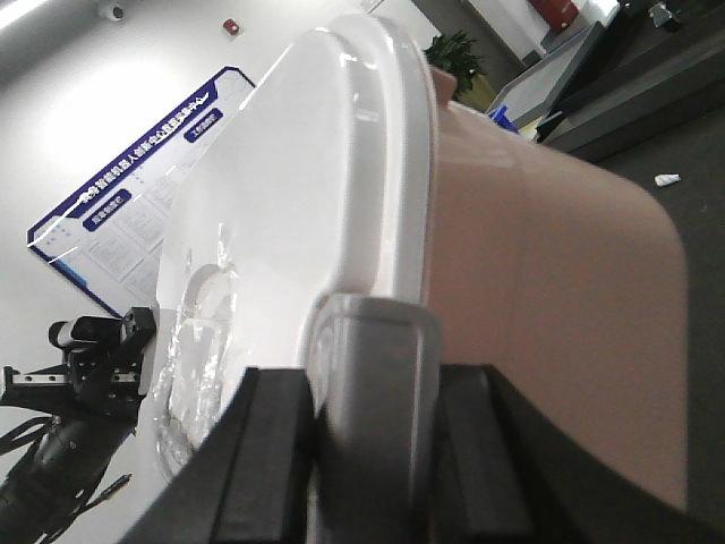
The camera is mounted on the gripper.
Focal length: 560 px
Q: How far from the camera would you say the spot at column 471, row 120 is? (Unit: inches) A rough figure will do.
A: 6in
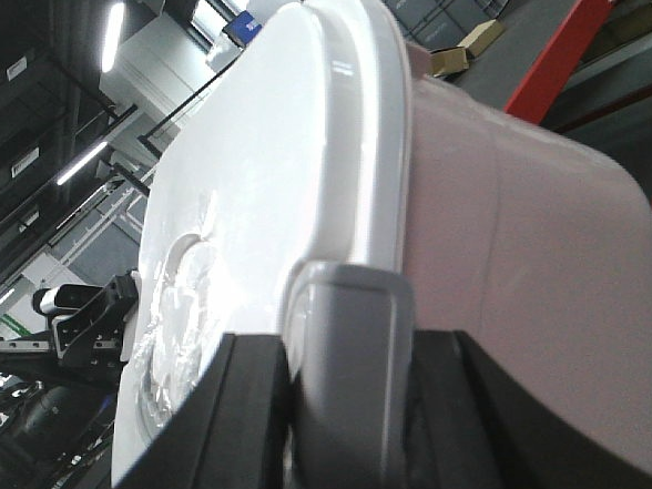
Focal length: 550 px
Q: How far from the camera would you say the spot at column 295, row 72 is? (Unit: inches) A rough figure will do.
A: 6in
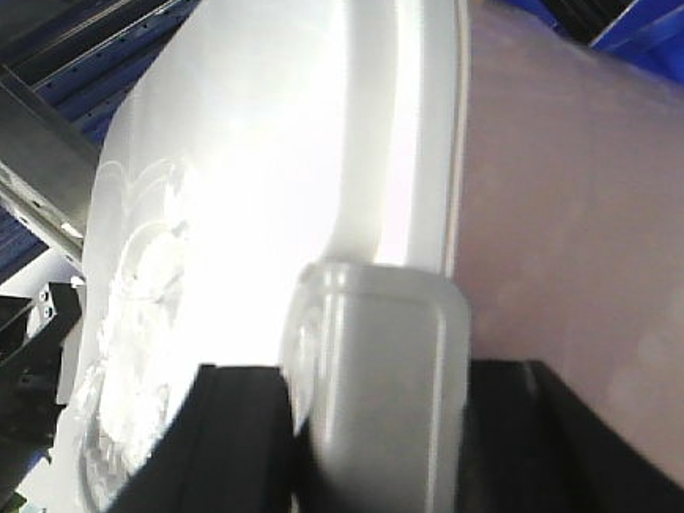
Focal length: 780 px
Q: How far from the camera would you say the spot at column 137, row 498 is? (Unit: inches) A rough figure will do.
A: 3in
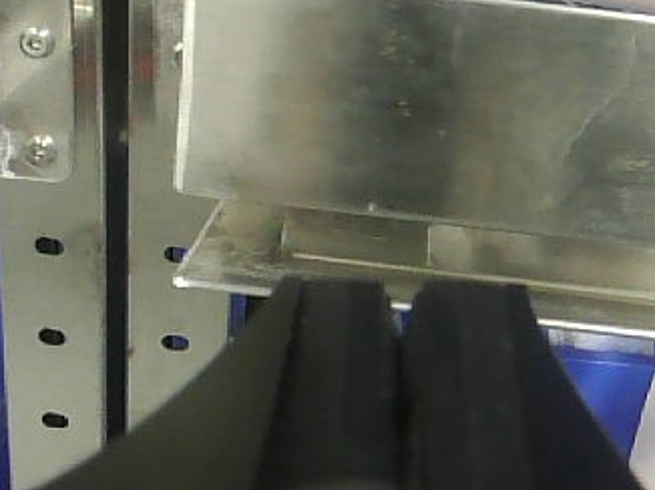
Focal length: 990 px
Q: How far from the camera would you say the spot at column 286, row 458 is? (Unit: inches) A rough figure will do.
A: 3in
